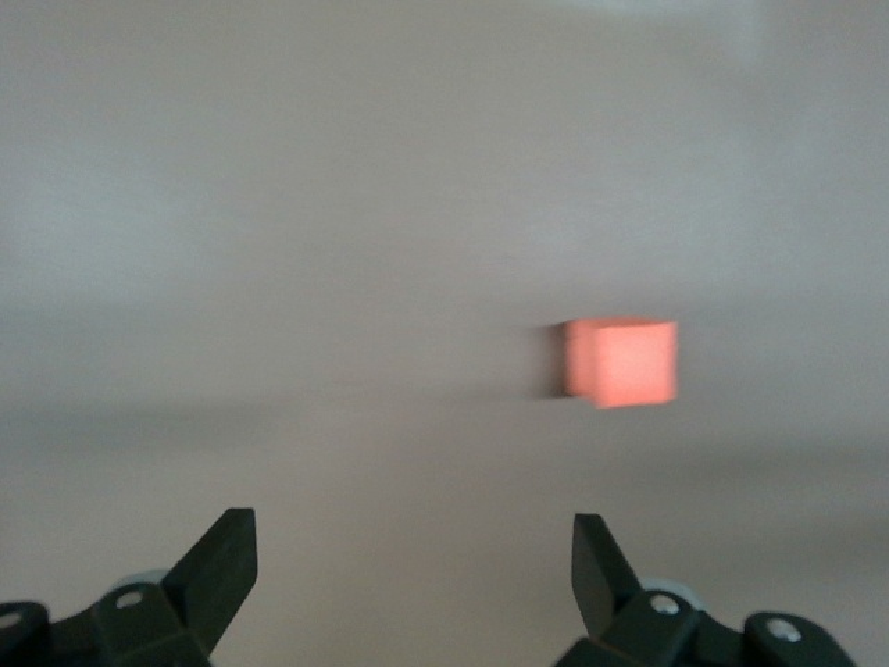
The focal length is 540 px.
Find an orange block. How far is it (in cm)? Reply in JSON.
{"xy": [618, 357], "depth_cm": 40.8}
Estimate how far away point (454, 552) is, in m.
0.471
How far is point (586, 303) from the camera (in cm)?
45.9
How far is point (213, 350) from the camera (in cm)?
42.1
